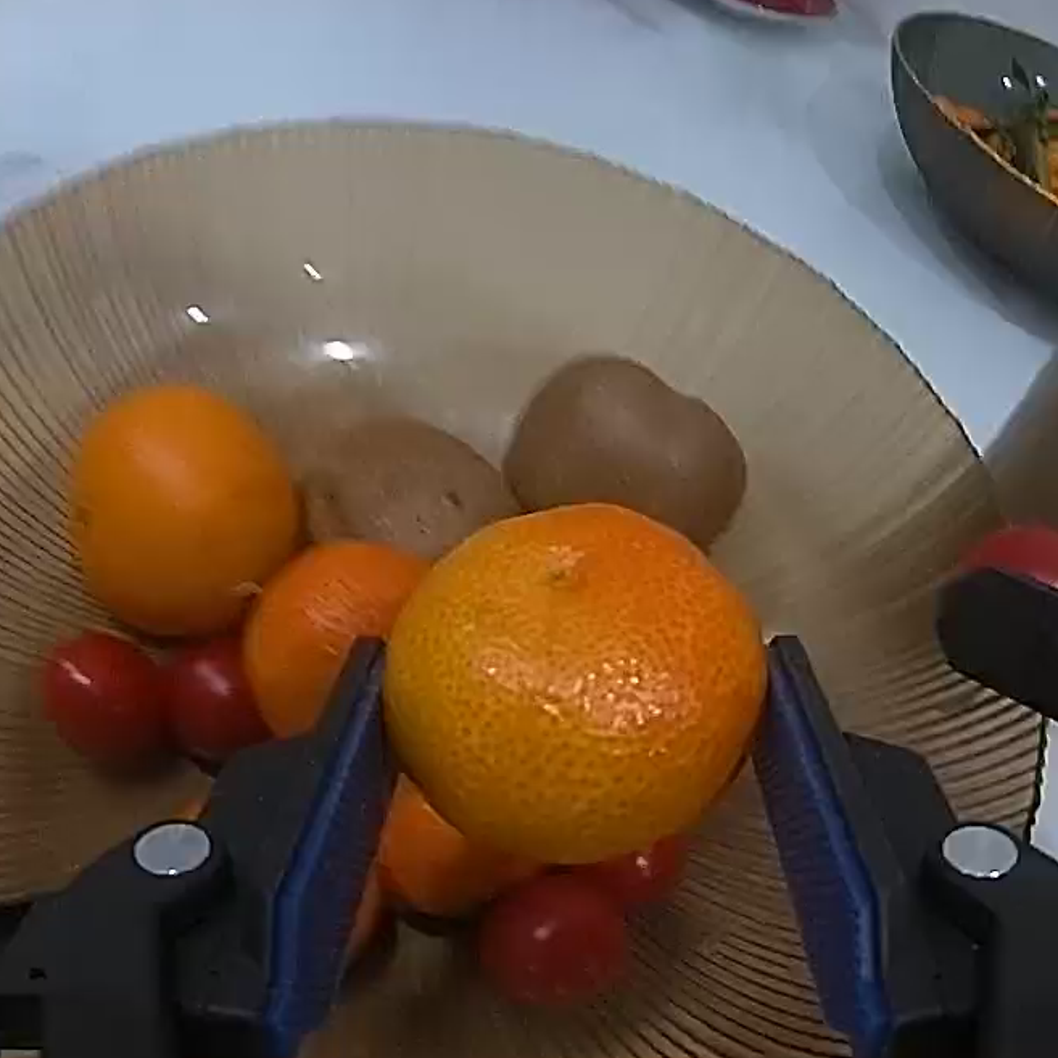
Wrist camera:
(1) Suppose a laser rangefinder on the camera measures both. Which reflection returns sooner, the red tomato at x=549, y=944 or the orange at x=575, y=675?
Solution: the orange
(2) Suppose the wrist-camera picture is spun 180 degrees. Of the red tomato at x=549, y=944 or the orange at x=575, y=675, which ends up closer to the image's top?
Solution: the red tomato
